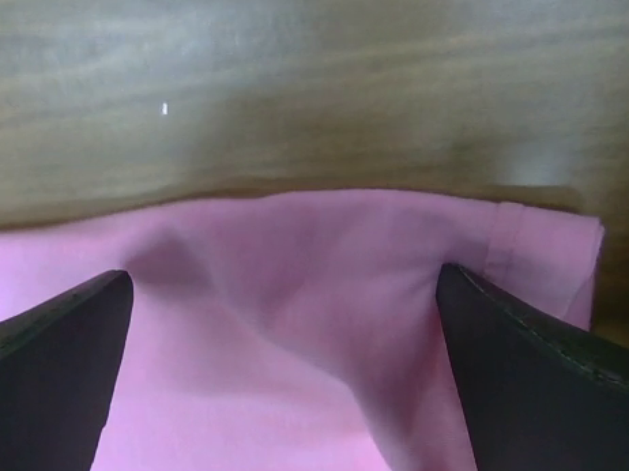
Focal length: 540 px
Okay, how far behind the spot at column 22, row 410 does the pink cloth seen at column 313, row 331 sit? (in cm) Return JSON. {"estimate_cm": 6.4}
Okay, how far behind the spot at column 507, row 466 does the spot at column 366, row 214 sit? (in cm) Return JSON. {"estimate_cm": 4.0}
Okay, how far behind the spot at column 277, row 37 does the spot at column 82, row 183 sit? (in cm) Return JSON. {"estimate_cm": 2.3}
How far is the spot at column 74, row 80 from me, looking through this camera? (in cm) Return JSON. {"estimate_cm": 14.4}
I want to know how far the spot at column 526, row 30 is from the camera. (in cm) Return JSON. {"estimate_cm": 12.6}
